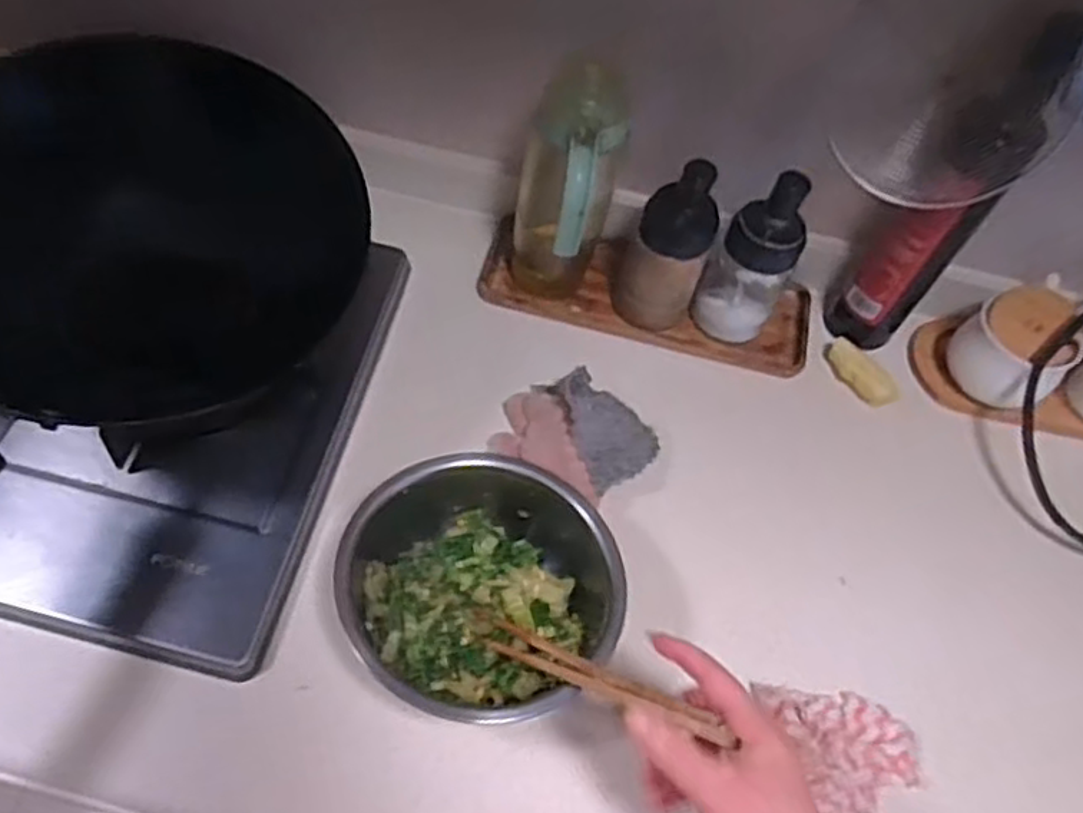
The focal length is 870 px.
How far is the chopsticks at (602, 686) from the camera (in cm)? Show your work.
Endpoints: (472, 620), (736, 744)
True size ≈ 17.2 cm
Apparent size = √((736 − 472)² + (744 − 620)²) = 292 px
Distance = focal length × true size ÷ apparent size = 870 × 17.2 ÷ 292 = 51.2 cm
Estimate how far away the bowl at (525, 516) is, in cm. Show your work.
Endpoints: (333, 588), (627, 588)
True size ≈ 20.1 cm
Apparent size = 627 − 333 = 294 px
Distance = focal length × true size ÷ apparent size = 870 × 20.1 ÷ 294 = 59.5 cm
